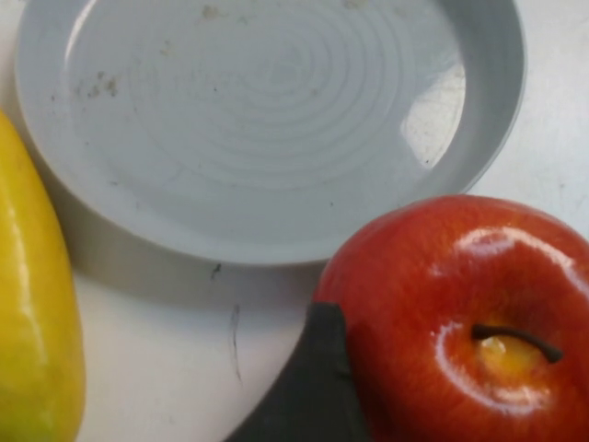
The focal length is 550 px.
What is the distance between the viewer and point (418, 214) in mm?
117

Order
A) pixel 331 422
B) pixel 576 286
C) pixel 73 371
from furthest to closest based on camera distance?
pixel 73 371 > pixel 576 286 > pixel 331 422

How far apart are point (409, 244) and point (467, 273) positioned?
1.2 cm

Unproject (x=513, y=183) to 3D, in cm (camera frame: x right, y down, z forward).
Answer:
(8.3, -1.7, 20.7)

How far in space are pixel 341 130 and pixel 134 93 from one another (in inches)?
3.36

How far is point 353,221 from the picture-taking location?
200 millimetres

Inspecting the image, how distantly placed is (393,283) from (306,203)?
0.328 ft

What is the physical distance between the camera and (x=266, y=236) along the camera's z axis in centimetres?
19.8

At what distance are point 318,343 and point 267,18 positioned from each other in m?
0.183

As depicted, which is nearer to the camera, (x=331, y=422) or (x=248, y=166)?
(x=331, y=422)

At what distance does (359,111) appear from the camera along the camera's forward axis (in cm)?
21.9

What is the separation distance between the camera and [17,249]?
0.169 metres

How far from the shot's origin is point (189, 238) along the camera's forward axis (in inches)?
7.69

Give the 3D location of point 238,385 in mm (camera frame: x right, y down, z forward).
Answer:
(-17, 52, 183)

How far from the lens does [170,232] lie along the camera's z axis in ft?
0.645

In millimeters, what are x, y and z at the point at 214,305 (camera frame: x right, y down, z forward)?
(-26, 27, 193)

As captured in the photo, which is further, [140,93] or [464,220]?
[140,93]

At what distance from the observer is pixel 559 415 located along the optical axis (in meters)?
0.096

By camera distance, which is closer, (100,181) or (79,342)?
(79,342)

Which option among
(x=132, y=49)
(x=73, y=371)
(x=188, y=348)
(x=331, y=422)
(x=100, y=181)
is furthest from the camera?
(x=132, y=49)

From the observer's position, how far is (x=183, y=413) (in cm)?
18.0

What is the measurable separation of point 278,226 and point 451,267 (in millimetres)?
101

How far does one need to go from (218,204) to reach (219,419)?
7.5 centimetres
